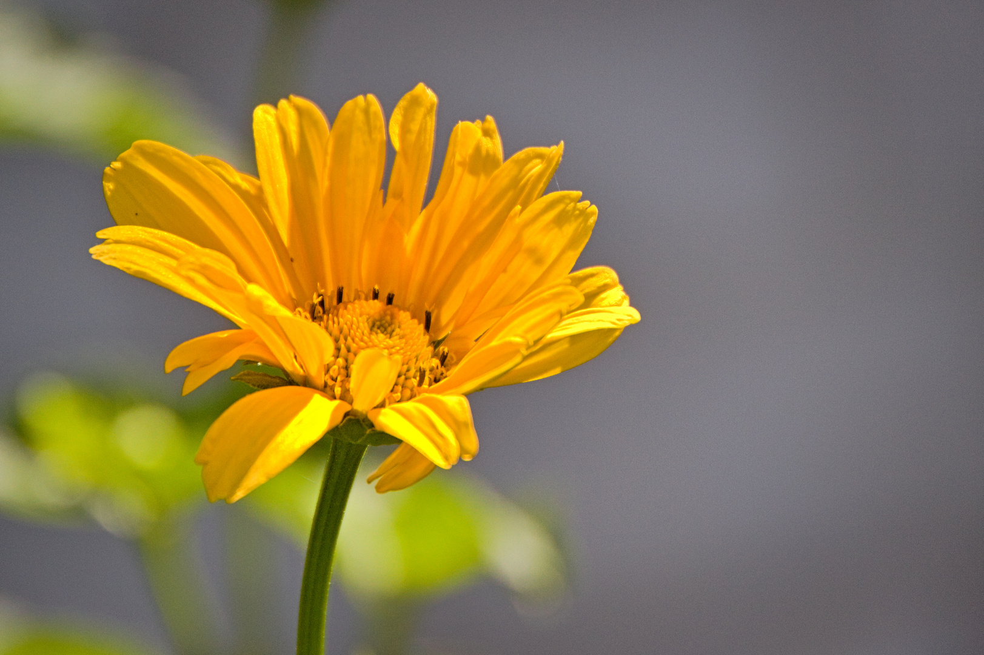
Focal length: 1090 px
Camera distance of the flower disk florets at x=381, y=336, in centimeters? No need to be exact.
The distance between the lens and the flower disk florets at x=381, y=336 is 13 cm.
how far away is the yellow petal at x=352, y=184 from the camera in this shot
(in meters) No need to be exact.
Relative to the camera, the yellow petal at x=352, y=184 sits at a depth of 0.12 m.
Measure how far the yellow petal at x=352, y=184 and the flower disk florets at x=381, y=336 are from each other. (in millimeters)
Between the yellow petal at x=352, y=184 and the flower disk florets at x=381, y=336, the distance is 20 mm.
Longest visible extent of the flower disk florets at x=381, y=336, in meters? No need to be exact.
Taking its longest dimension, the flower disk florets at x=381, y=336 measures about 0.02 m.
